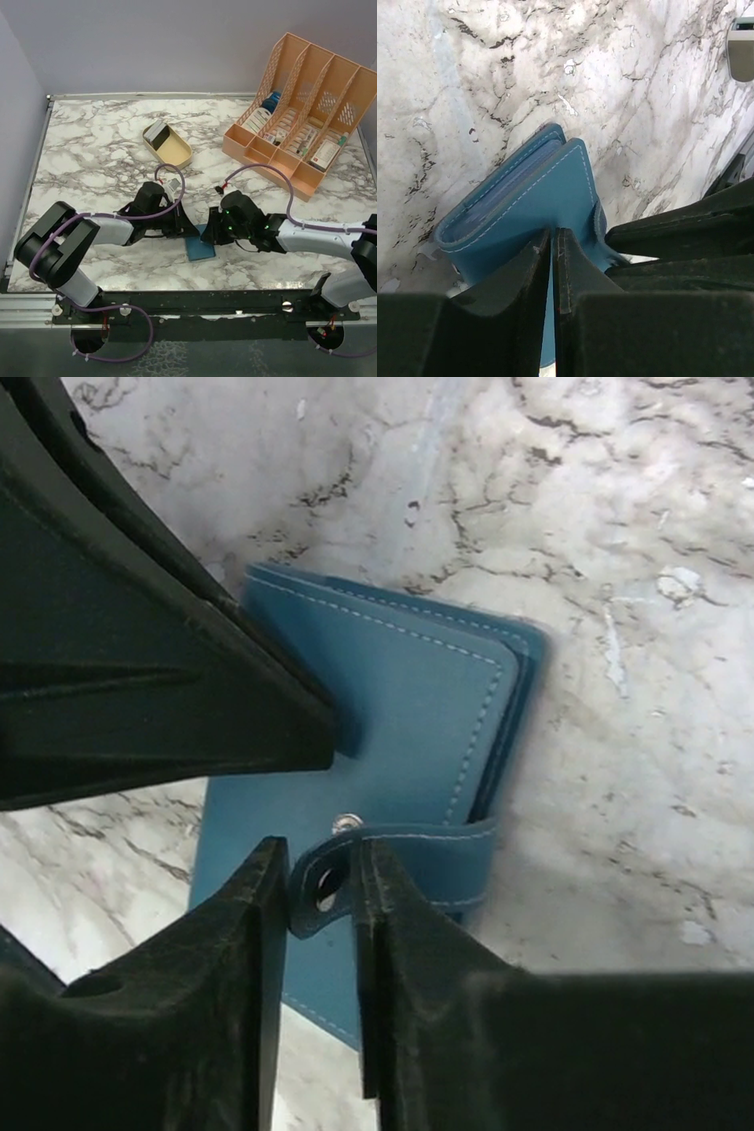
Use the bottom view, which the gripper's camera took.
**Question:** Please estimate how far the teal card holder at (423,697) lies ahead of the gripper tips along its pointing axis.
[A] 0.091 m [B] 0.027 m [C] 0.049 m [D] 0.167 m
**Answer:** [B]

**Question:** distance left right from fingers to the teal card holder at (423,697)?
[A] 0.022 m right [B] 0.022 m left
**Answer:** [A]

